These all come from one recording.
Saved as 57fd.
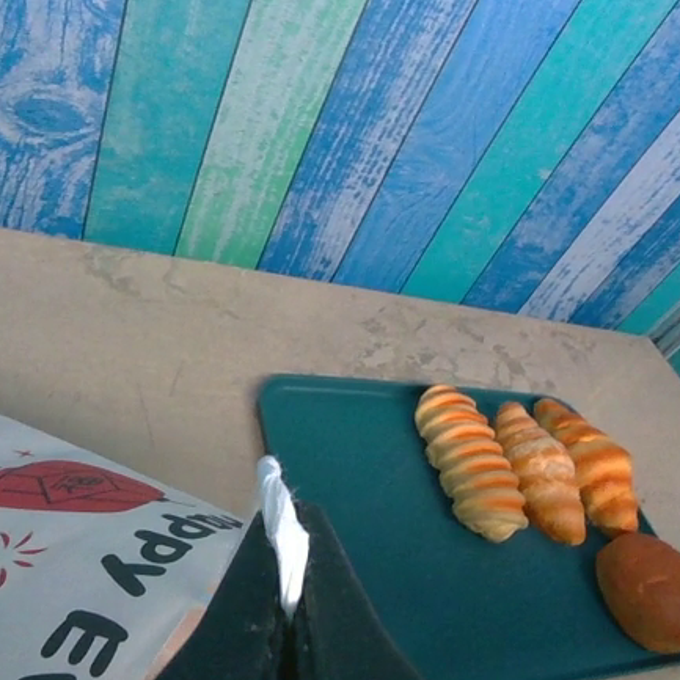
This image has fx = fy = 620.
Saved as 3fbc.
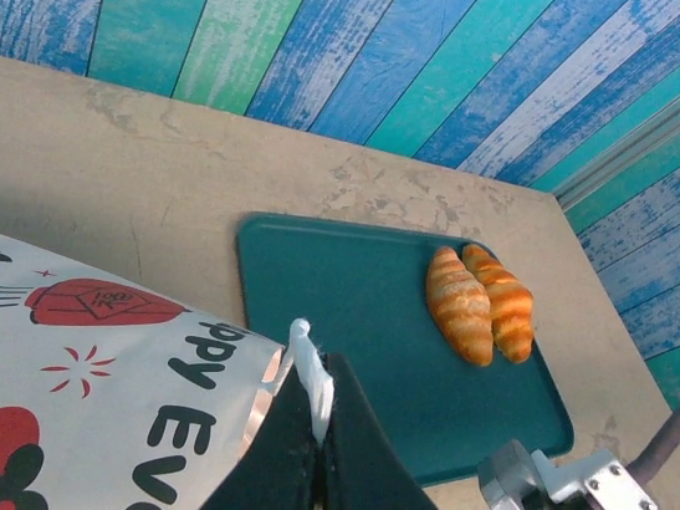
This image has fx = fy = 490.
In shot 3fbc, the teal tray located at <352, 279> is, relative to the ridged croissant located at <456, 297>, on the left.
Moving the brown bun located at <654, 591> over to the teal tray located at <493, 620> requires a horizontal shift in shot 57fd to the left.
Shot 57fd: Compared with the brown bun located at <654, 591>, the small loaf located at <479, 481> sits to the left in the photo.
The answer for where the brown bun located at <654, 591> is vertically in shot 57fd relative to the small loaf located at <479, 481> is down.
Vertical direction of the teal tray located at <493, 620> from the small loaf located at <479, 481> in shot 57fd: down
